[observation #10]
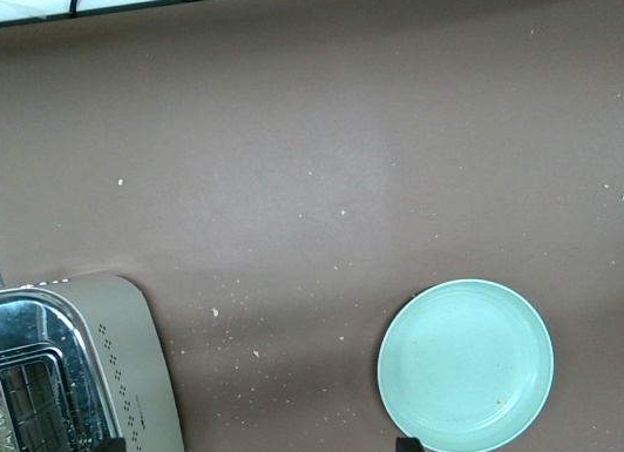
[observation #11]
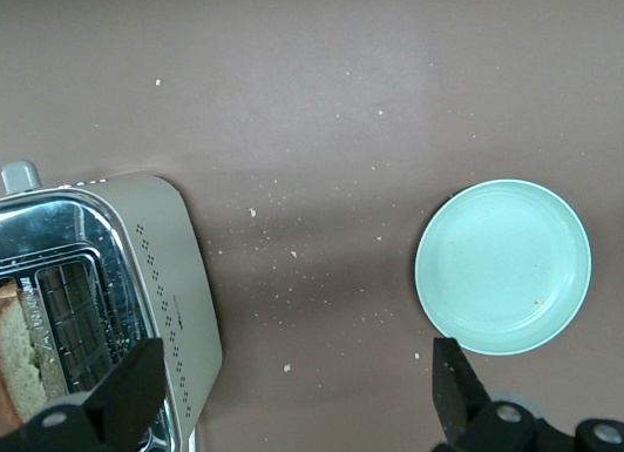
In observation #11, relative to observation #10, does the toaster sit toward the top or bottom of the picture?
top

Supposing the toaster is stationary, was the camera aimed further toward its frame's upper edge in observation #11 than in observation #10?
no

